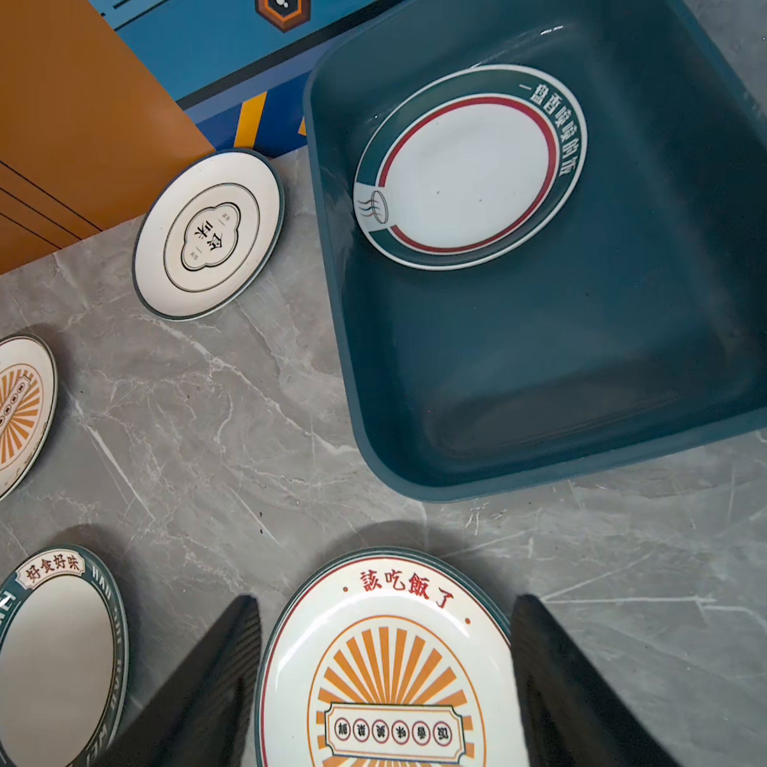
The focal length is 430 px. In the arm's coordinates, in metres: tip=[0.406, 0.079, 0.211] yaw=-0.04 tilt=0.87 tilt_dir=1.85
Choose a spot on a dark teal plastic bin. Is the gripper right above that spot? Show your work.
Dark teal plastic bin: at (681, 317)
Going straight down, the gripper lands at: (494, 570)
Gap right in the image: about 0.124 m
Gap up in the image: about 0.140 m
Image right, in the arm's axes = (cos(yaw), sin(yaw)) = (cos(-0.04), sin(-0.04)) = (0.999, -0.040)
Image up, in the arm's axes = (-sin(yaw), cos(yaw)) = (0.040, 0.999)
Move = gap right * image right + gap up * image up = 0.124 * (0.999, -0.040) + 0.140 * (0.040, 0.999) = (0.129, 0.135) m
Target = tip + move = (0.406, 0.079) + (0.129, 0.135) = (0.535, 0.214) m
Distance to move = sqrt(0.129^2 + 0.135^2) = 0.187 m
Lined up (within 0.02 m)? 0.187 >= 0.02, so no
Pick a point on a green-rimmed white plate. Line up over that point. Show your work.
Green-rimmed white plate: at (472, 163)
Going straight down, the gripper lands at: (494, 570)
Gap right in the image: about 0.005 m (measured in the arm's xy plane; from this camera angle, the point appears left of the landing spot)
Gap up in the image: about 0.281 m
Image right, in the arm's axes = (cos(yaw), sin(yaw)) = (cos(-0.04), sin(-0.04)) = (0.999, -0.040)
Image up, in the arm's axes = (-sin(yaw), cos(yaw)) = (0.040, 0.999)
Move = gap right * image right + gap up * image up = 0.005 * (0.999, -0.040) + 0.281 * (0.040, 0.999) = (0.016, 0.281) m
Target = tip + move = (0.406, 0.079) + (0.016, 0.281) = (0.422, 0.360) m
Distance to move = sqrt(0.016^2 + 0.281^2) = 0.281 m
Already lined up (within 0.02 m)? 0.281 >= 0.02, so no
